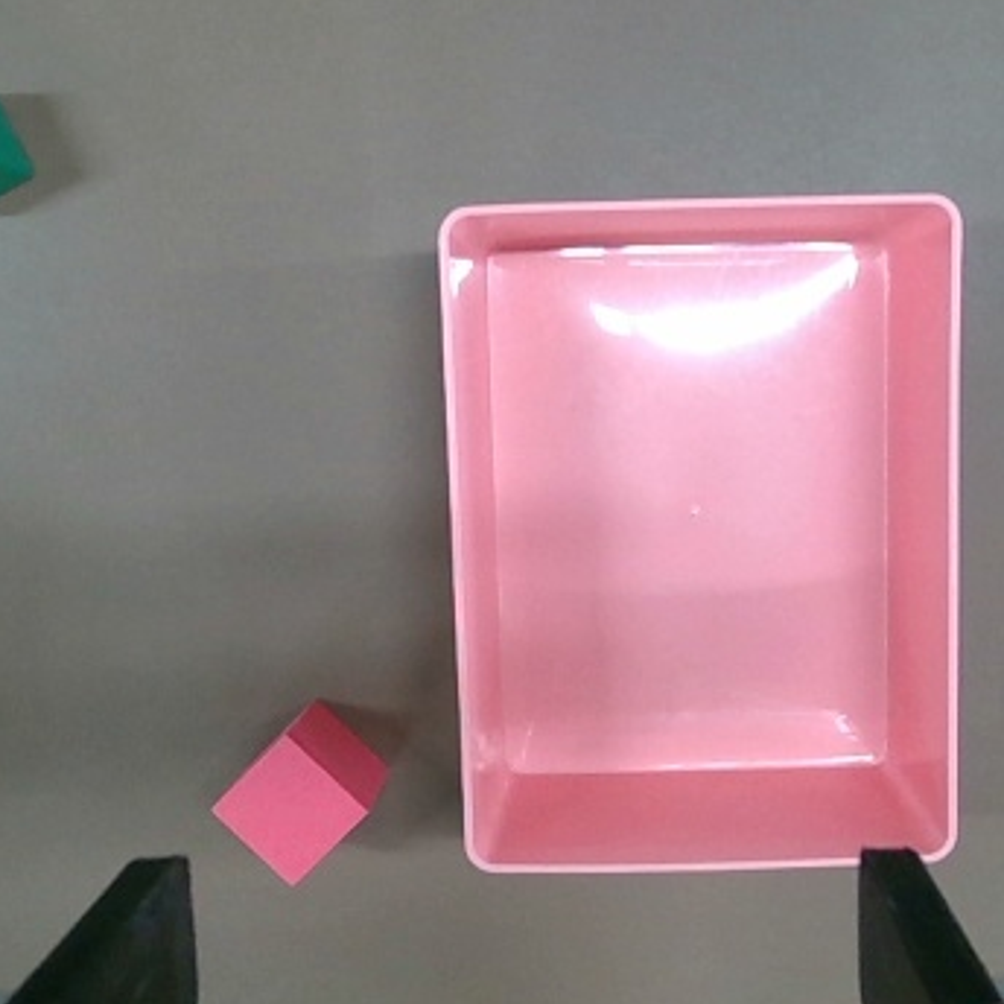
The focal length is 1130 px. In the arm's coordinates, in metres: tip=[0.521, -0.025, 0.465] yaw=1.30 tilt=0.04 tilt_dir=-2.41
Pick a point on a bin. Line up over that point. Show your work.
Bin: pixel (465, 512)
Going straight down, the gripper lands at: (605, 490)
Error right in the image ≈ -0.066 m
Error up in the image ≈ -0.001 m
Image right, in the arm's axes = (cos(yaw), sin(yaw)) = (cos(1.30), sin(1.30)) = (0.267, 0.964)
Image up, in the arm's axes = (-sin(yaw), cos(yaw)) = (-0.964, 0.267)
Move = error right × image right + error up × image up = -0.066 × (0.267, 0.964) + (-0.001) × (-0.964, 0.267) = (-0.017, -0.064) m
New position = tip + move = (0.521, -0.025) + (-0.017, -0.064) = (0.504, -0.089) m
Distance to move = √((-0.017)² + (-0.064)²) = 0.066 m
Lined up already (within 0.02 m)? 0.066 ≥ 0.02, so no
